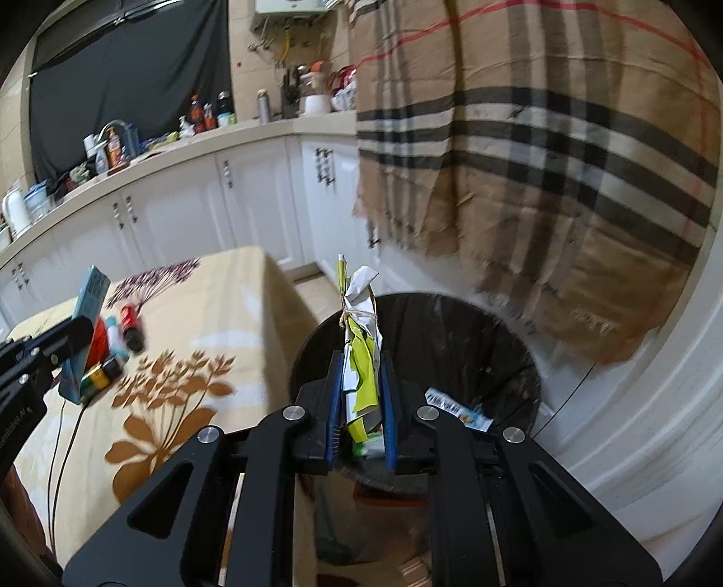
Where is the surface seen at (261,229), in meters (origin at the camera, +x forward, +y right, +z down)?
(1.149, -0.446, -0.273)

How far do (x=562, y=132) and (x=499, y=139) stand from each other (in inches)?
2.95

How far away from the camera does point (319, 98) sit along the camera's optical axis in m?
1.048

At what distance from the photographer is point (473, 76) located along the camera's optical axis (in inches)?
9.08

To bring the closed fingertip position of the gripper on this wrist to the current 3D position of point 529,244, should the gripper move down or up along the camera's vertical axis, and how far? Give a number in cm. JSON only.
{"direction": "up", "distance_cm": 8.7}

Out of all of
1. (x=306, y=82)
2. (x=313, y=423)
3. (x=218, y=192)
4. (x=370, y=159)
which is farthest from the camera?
(x=306, y=82)

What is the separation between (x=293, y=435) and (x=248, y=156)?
1.137m

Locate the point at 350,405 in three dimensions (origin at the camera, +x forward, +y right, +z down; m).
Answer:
(0.087, -0.004, 0.038)

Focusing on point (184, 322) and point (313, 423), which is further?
point (184, 322)

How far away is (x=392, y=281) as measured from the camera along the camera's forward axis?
2.315 ft

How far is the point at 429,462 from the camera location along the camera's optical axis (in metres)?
0.062

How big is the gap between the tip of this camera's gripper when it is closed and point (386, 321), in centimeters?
26.2

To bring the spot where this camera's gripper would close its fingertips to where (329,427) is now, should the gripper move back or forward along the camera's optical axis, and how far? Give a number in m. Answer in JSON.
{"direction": "back", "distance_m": 0.056}

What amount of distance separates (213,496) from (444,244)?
405 millimetres

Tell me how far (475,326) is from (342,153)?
0.598 metres

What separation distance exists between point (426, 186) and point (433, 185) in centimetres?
2.1

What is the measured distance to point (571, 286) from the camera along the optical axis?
22.6cm

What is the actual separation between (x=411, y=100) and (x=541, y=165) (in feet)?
0.722

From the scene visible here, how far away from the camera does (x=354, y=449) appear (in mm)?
315

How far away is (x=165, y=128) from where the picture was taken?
42.54 inches

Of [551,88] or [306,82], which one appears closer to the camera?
[551,88]

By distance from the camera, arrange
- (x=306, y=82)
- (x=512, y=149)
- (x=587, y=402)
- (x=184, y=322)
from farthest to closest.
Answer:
(x=306, y=82), (x=587, y=402), (x=184, y=322), (x=512, y=149)

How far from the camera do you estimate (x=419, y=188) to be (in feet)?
1.273

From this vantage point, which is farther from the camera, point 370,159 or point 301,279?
point 301,279

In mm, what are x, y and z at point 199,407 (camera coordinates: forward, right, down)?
(169, -122, 87)

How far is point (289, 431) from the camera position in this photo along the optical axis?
68 millimetres

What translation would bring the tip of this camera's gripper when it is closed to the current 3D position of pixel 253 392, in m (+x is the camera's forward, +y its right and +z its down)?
(0.054, -0.081, 0.037)
